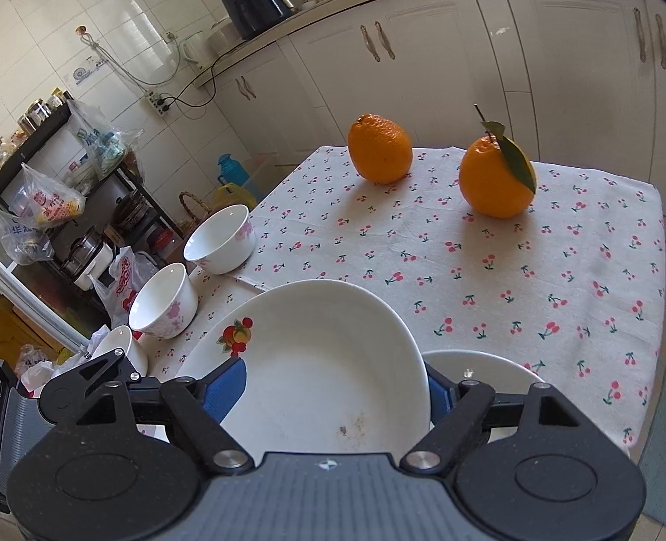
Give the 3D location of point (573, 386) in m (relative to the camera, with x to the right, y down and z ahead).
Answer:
(0.169, 0.078, 0.172)

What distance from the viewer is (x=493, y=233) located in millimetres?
293

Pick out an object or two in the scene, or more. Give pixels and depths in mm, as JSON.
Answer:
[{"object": "cherry-print tablecloth", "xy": [536, 273], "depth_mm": 244}]

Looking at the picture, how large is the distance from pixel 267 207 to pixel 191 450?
0.495 m

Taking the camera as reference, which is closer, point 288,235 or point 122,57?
point 288,235

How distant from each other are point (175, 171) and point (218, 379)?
1911 millimetres

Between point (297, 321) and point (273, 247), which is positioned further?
point (273, 247)

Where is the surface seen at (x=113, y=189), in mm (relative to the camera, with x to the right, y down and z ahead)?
(-1196, -463, 1455)

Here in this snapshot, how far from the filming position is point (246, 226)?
0.416 metres

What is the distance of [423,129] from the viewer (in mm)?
1074

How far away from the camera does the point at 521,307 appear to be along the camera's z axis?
232 millimetres

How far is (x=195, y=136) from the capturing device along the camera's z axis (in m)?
1.709

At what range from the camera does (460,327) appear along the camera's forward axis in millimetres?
247

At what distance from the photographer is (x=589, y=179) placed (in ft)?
0.903

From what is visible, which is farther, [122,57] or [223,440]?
[122,57]

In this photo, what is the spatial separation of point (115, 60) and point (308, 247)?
1.842 metres

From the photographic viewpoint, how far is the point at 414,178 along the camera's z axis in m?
0.406

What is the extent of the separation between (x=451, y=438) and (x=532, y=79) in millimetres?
976
